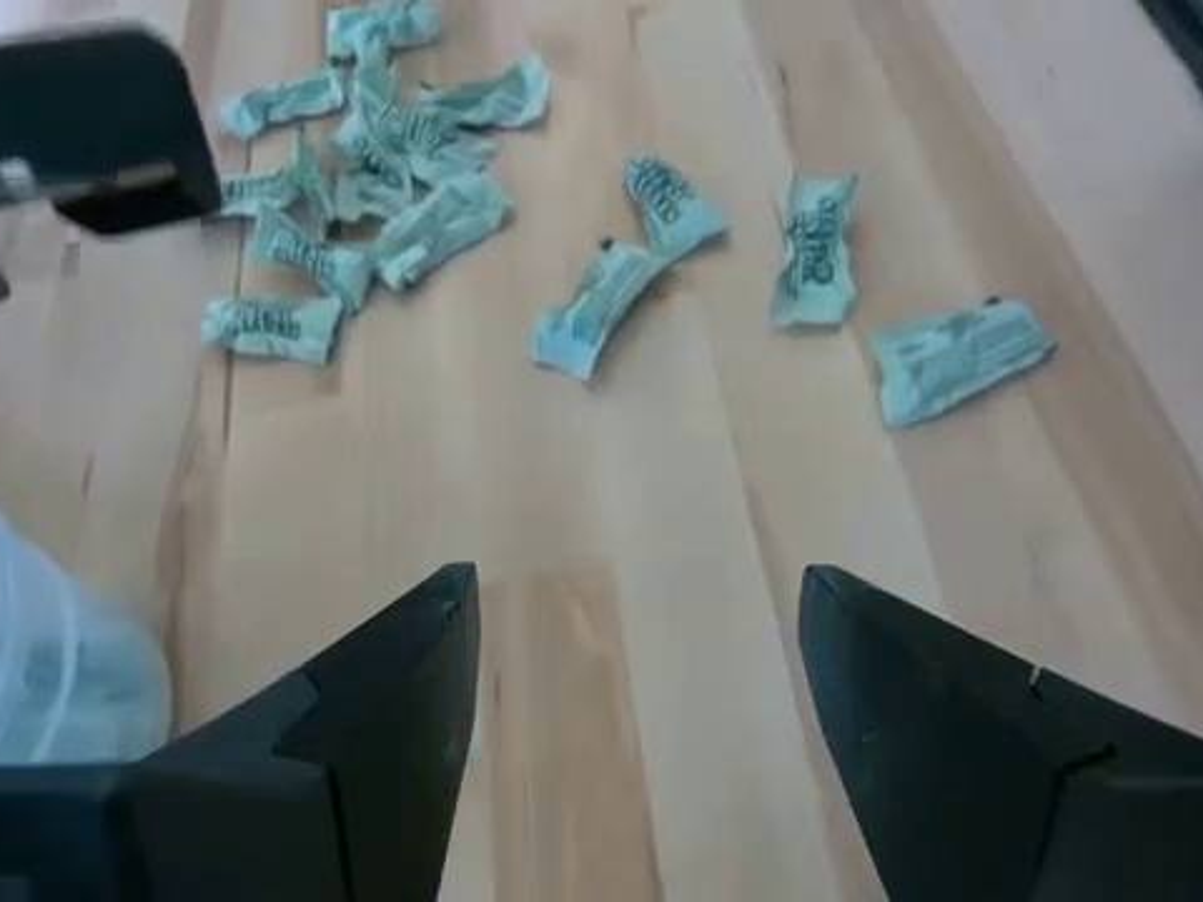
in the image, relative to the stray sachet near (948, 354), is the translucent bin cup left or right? Left
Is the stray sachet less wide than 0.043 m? Yes
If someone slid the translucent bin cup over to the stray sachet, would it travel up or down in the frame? Up
